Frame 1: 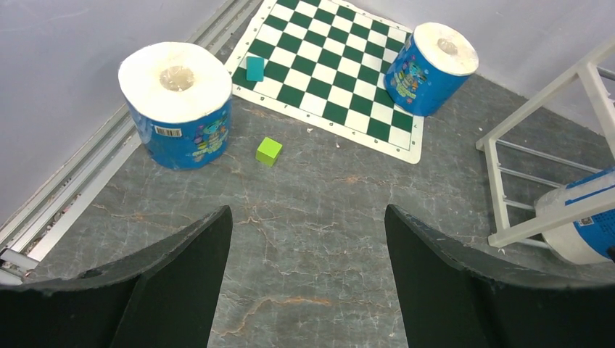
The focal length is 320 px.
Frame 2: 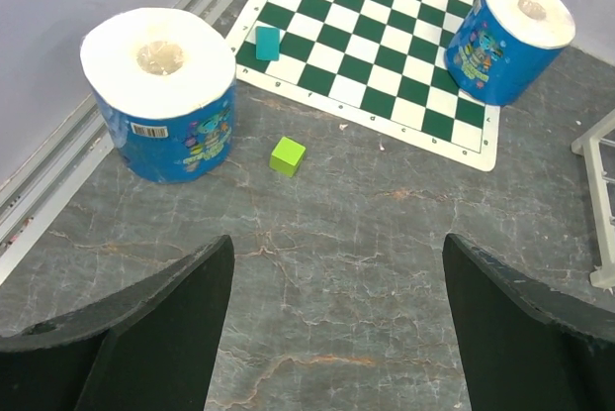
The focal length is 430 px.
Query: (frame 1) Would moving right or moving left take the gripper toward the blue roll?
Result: Right.
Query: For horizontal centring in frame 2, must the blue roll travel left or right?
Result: Right.
